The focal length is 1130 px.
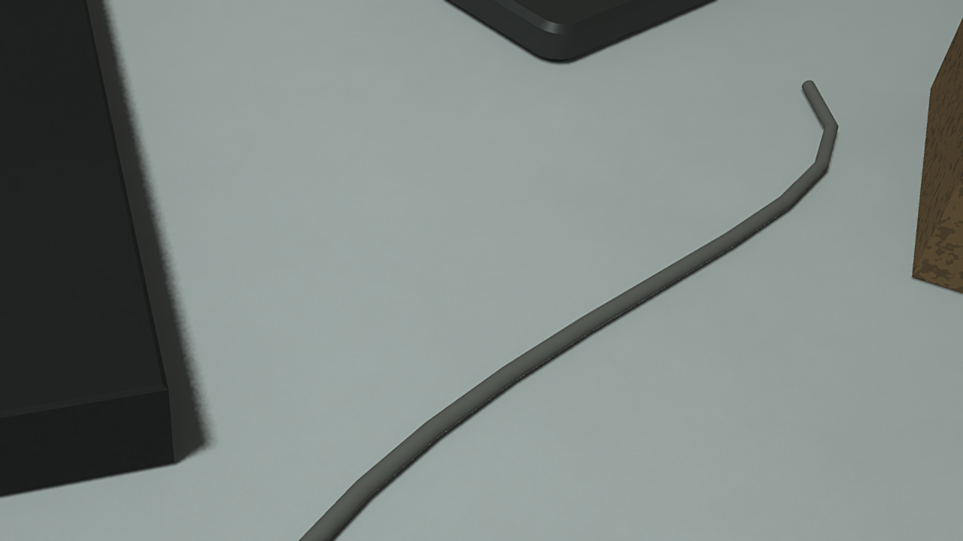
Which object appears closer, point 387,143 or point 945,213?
point 945,213

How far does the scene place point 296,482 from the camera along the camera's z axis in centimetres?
20.1

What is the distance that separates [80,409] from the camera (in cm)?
18.4

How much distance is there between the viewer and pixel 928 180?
289mm

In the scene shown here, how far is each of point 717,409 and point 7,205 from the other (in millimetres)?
144

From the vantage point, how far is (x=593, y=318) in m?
0.238

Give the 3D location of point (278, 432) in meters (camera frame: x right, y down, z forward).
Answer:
(-0.037, 0.030, 0.209)

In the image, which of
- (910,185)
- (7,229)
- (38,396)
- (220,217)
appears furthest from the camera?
(910,185)

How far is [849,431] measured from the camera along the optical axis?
0.747 ft

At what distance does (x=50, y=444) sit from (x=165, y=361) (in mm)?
35

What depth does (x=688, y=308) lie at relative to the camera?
0.250 meters

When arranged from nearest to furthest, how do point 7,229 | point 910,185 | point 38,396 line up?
1. point 38,396
2. point 7,229
3. point 910,185

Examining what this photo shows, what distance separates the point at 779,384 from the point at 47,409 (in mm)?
142

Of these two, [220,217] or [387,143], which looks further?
[387,143]

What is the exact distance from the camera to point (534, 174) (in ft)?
0.919

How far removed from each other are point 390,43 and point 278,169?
0.068 meters

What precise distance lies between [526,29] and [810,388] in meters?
0.137

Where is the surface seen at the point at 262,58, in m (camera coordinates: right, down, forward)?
(-0.059, -0.057, 0.305)

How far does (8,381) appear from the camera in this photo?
0.184m

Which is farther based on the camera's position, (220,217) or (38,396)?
(220,217)

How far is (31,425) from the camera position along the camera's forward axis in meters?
0.182

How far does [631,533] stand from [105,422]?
0.093 meters

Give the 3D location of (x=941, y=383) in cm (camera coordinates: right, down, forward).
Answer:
(9.8, 2.4, 24.2)
